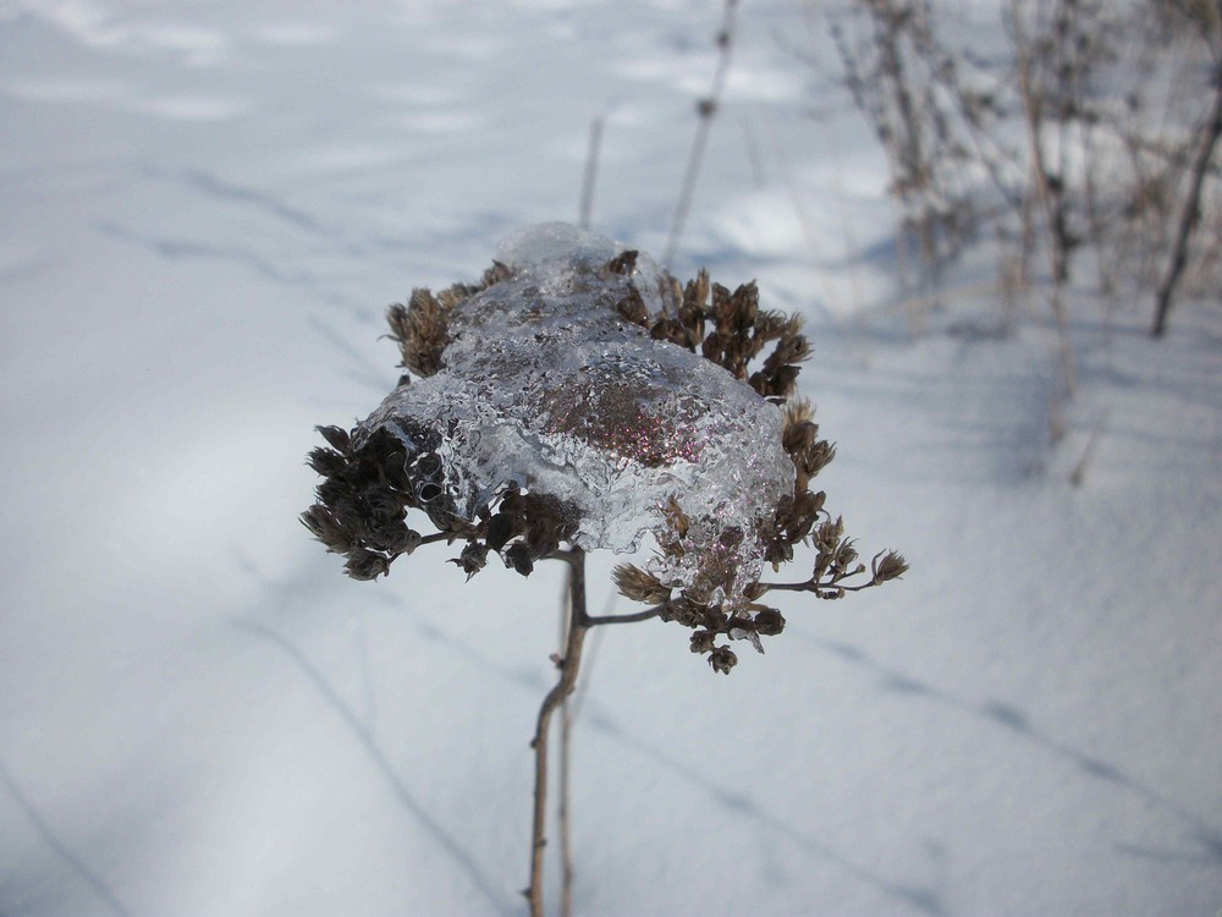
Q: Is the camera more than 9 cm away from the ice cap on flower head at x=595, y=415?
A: yes
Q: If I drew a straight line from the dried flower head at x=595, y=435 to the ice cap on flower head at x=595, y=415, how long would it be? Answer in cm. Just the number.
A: 0.3
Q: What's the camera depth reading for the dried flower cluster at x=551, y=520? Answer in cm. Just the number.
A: 13.8
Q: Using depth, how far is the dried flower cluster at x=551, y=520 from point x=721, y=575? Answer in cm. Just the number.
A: 2.2
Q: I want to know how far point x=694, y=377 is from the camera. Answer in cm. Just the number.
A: 14.4
